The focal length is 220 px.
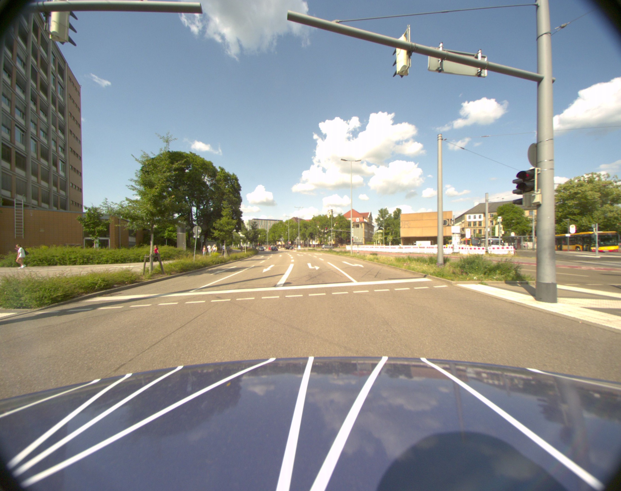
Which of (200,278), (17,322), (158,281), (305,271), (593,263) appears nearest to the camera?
(17,322)

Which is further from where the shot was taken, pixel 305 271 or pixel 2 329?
pixel 305 271

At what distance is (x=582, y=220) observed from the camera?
5847 centimetres

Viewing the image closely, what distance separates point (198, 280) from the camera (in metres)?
11.2

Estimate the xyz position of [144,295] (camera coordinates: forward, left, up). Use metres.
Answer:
(8.04, 6.15, -1.74)

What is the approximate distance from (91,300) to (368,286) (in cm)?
959

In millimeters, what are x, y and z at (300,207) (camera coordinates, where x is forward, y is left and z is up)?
(61599, 3055, 11396)

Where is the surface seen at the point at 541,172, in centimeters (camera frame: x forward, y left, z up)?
(516, -544, 180)

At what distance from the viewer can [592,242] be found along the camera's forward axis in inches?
1146

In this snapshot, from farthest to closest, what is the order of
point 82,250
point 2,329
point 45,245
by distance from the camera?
point 45,245 > point 82,250 > point 2,329

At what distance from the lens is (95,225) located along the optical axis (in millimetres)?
19576

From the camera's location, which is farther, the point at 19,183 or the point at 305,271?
the point at 19,183

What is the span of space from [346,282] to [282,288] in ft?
9.15

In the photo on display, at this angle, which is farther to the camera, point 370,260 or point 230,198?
point 230,198

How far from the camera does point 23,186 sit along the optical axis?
99.6 ft

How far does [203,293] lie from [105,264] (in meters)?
17.0

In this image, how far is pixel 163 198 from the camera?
11.7 m

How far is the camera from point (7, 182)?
27.4 meters

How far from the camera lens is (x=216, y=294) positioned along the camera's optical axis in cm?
785

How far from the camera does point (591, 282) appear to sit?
866cm

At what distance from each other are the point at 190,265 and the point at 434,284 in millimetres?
13949

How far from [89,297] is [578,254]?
4442 centimetres

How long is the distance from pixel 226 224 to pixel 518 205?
2210 cm
